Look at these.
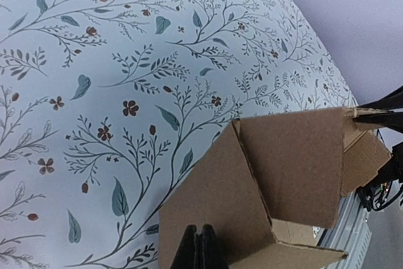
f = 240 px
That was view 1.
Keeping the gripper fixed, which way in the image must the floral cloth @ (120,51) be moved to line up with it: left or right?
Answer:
right
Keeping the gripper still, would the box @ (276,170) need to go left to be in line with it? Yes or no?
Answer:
yes
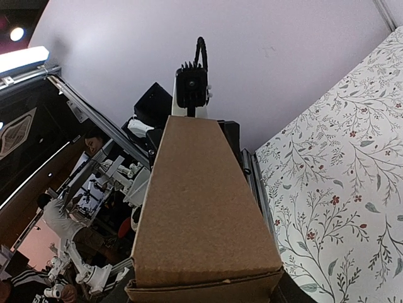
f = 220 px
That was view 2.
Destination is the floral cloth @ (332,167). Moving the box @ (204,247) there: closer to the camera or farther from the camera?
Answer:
farther
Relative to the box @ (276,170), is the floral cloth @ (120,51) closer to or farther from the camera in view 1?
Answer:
farther
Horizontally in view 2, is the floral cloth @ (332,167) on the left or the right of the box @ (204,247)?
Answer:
right
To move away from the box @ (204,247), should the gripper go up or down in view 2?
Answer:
down
